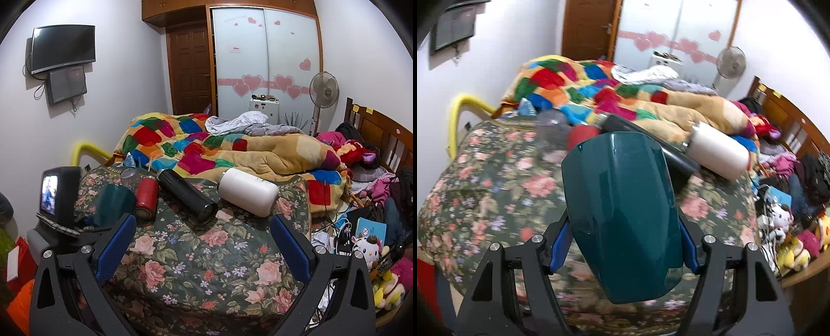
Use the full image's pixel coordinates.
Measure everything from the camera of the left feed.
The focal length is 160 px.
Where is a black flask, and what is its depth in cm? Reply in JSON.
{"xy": [187, 195], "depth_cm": 36.5}
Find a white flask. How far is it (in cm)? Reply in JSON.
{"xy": [248, 191], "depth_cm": 34.2}
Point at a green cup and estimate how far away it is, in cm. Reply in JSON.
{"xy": [111, 204], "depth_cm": 22.1}
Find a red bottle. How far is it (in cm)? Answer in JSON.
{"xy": [147, 196], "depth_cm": 38.0}
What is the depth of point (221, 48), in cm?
166.2
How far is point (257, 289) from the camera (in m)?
0.221
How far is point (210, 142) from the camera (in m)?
0.906
